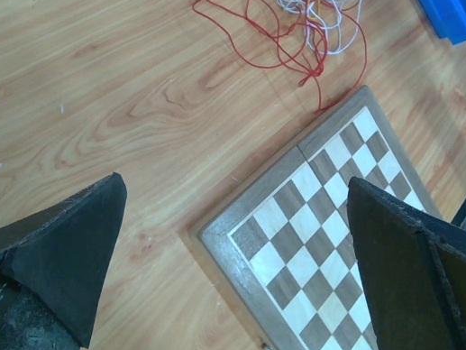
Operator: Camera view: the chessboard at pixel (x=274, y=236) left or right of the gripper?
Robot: right
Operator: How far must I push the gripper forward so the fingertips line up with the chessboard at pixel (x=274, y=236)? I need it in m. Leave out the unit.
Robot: 0.085
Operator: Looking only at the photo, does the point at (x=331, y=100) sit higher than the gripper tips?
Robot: yes
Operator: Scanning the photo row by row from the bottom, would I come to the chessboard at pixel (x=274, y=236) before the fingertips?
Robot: yes
